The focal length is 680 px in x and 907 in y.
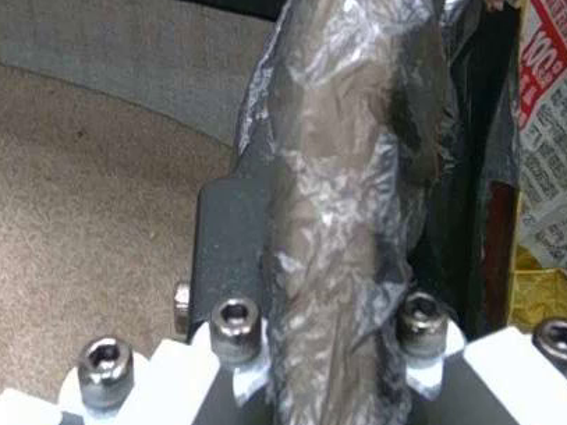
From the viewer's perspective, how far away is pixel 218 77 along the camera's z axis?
0.578m

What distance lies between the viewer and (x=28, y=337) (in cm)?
51.0

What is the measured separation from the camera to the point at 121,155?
0.592 metres

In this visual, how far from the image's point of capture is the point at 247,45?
1.819ft

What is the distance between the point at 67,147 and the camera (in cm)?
59.1

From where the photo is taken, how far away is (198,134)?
0.612m
